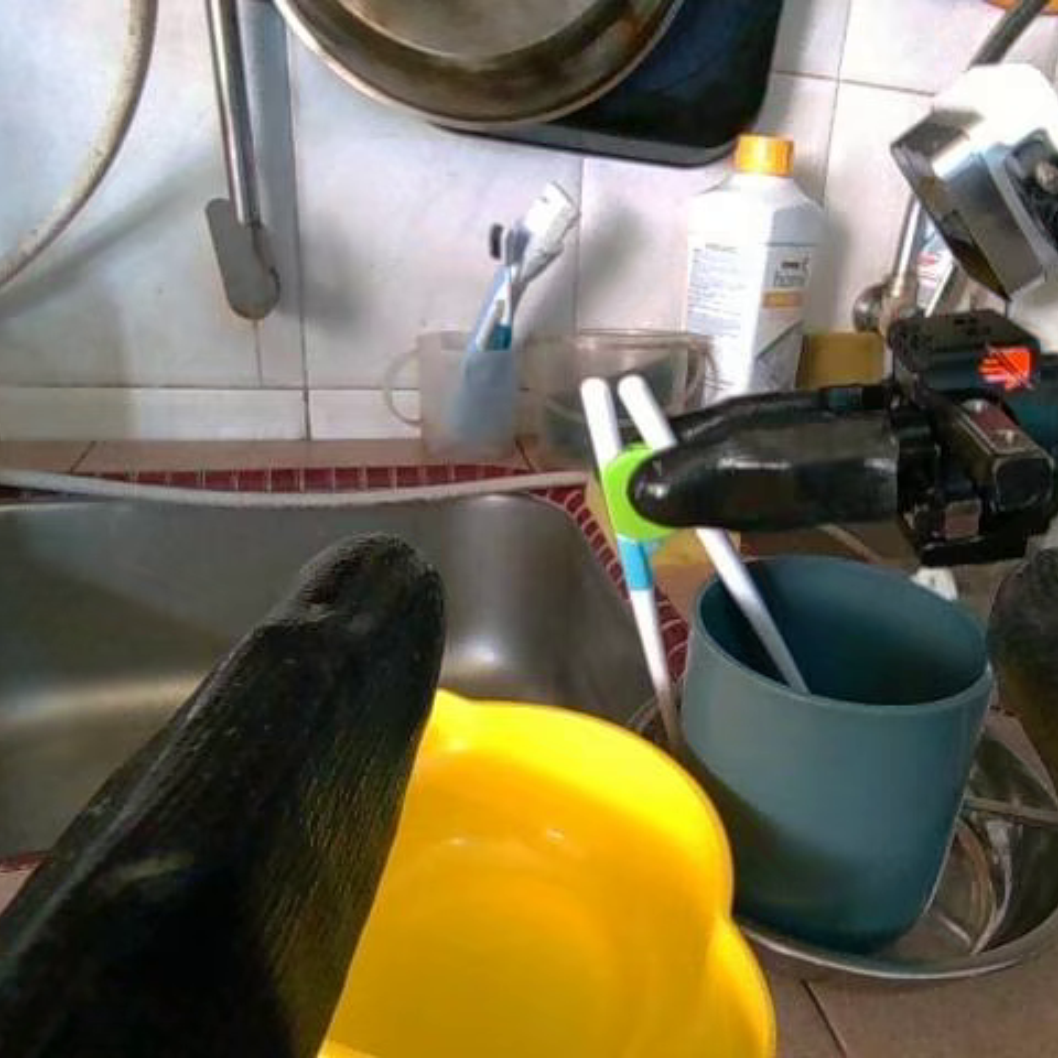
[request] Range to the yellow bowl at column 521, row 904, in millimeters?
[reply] Around 227 millimeters
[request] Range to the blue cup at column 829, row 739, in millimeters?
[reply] Around 210 millimeters
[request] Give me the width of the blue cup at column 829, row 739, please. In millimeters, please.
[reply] Around 76 millimeters
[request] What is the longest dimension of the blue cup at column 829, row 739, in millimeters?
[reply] Around 107 millimeters
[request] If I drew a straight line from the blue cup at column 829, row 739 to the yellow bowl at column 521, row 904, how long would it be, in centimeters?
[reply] Around 9.1 centimeters
